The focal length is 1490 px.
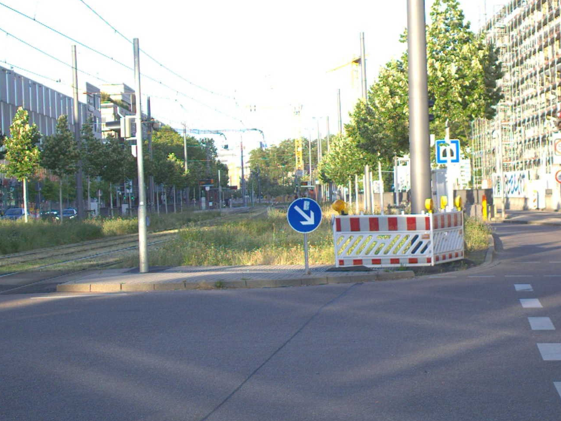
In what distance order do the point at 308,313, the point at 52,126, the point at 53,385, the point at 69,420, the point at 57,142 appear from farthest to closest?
the point at 57,142, the point at 52,126, the point at 308,313, the point at 53,385, the point at 69,420

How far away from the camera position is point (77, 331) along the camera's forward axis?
1696 centimetres

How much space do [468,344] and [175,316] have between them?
16.8 feet

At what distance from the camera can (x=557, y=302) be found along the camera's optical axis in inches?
782

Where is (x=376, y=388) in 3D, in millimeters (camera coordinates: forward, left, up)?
(11636, -745, -1373)

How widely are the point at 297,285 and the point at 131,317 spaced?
601cm

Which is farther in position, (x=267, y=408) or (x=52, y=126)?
(x=52, y=126)

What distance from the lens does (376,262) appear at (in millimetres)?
27012

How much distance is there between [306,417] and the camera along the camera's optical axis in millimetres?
10339

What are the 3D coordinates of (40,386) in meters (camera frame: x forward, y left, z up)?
(12.00, 1.93, -1.41)

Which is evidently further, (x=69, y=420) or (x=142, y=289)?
(x=142, y=289)

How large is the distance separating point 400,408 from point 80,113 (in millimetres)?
64265

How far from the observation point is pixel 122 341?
1587cm

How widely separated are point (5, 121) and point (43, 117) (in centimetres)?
1000

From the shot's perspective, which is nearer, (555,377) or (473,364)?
(555,377)

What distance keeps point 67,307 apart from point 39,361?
6686 mm

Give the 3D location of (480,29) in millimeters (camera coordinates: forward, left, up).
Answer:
(32863, -4394, 3953)

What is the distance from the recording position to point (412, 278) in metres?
25.7

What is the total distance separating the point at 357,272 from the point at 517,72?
908 cm

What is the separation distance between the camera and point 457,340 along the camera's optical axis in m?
15.4

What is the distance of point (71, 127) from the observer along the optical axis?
7339cm

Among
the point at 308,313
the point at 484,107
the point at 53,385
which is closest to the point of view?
the point at 53,385

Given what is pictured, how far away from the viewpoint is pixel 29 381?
486 inches
